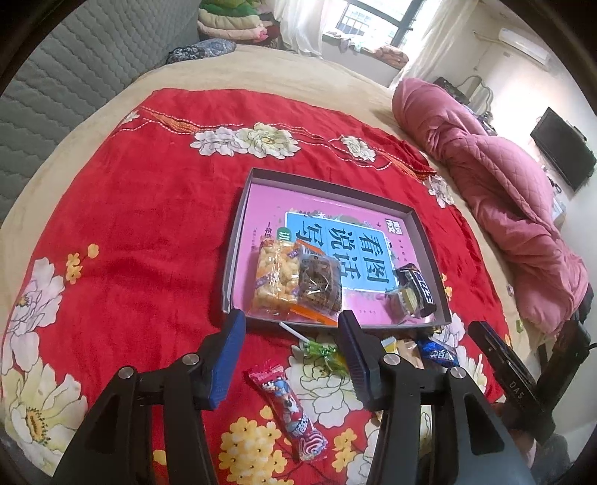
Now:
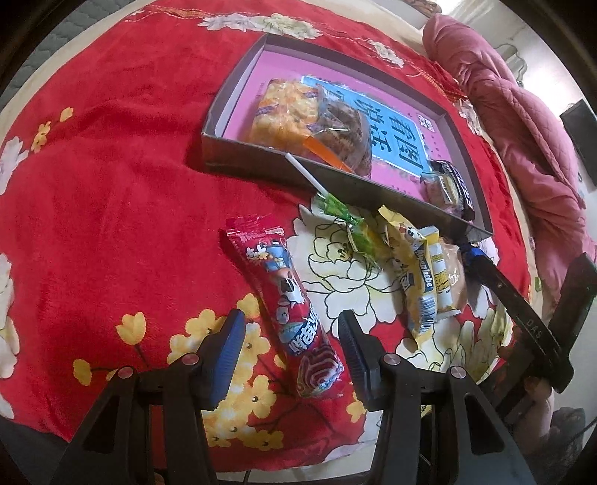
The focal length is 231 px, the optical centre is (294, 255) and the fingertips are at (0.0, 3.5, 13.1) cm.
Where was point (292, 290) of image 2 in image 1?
[291, 405]
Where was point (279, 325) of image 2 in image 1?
[285, 423]
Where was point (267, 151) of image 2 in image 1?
[267, 321]
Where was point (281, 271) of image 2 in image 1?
[284, 395]
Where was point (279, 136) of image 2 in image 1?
[273, 304]
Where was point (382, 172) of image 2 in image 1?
[352, 301]
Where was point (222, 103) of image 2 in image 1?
[229, 271]
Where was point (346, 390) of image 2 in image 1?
[330, 453]
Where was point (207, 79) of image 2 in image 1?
[210, 232]
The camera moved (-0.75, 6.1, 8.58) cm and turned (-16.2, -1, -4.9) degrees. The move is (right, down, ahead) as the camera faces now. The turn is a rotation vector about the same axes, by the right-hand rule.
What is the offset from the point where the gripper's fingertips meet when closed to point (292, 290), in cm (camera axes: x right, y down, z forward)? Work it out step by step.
Same point in image 1: (291, 405)
Lens distortion: too large to triangulate
Estimated depth ~ 11.5 cm
Right of the camera = (x - centre x) * depth / focal length = (292 - 294) * 11.5 / 231 = -0.1 cm
Down from the camera = (y - centre y) * depth / focal length = (290 - 255) * 11.5 / 231 = 1.7 cm
From the fingertips = (right, down, depth) - fingertips = (-0.1, 1.7, 11.5) - (0.0, 3.5, 13.1) = (-0.1, -1.8, -1.6) cm
Between the fingers? no
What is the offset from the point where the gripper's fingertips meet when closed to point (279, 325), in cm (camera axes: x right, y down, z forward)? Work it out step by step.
Same point in image 1: (285, 423)
Lens distortion: too large to triangulate
Estimated depth ~ 11.7 cm
Right of the camera ~ -0.8 cm
Down from the camera ~ 3.7 cm
From the fingertips = (right, down, depth) - fingertips = (-0.8, 3.7, 11.7) - (0.0, 3.5, 13.1) = (-0.8, 0.2, -1.4) cm
Between the fingers? yes
